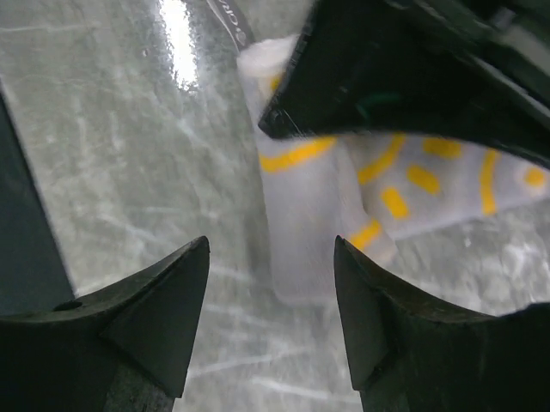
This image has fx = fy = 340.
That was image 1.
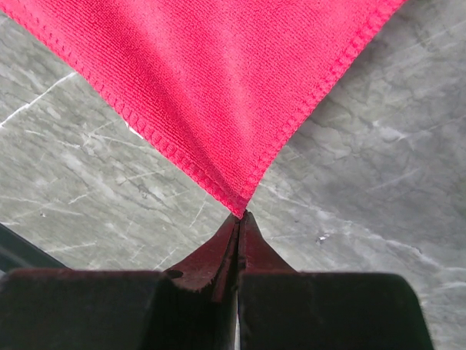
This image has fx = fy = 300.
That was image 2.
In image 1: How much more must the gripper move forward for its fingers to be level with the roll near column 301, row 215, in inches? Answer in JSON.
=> {"answer_in": 1.0}
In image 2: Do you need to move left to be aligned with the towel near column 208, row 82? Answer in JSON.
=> {"answer": true}
